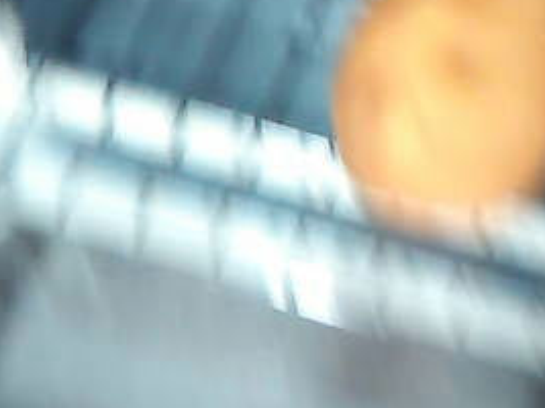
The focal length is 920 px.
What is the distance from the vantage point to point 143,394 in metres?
0.316

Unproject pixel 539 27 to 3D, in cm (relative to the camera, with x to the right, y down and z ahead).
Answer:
(6.0, -4.0, 20.9)

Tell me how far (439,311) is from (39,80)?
0.155 m

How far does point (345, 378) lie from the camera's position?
315 millimetres

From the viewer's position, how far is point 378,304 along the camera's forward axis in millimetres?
326

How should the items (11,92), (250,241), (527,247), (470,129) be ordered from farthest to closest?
(250,241) > (11,92) > (527,247) > (470,129)

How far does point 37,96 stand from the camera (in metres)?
0.311

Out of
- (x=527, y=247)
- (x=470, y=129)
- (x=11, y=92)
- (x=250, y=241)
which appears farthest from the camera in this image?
(x=250, y=241)

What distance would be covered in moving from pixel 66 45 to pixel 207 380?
0.397ft

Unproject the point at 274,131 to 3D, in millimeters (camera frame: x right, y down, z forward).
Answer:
(1, -23, 296)

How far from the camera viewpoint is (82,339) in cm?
32.6

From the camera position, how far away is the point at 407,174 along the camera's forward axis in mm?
223

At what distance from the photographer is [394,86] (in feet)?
0.711

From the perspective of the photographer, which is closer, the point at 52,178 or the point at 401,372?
the point at 401,372

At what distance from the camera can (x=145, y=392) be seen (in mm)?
316

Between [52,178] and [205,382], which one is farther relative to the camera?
[52,178]

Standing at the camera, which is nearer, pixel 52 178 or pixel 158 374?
pixel 158 374

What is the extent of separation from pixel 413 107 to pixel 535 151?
0.104 ft

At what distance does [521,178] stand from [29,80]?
0.541 feet

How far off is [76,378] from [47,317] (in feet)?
0.084

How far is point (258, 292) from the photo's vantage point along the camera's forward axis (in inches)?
13.00

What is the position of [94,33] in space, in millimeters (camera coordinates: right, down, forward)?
(-60, -57, 326)
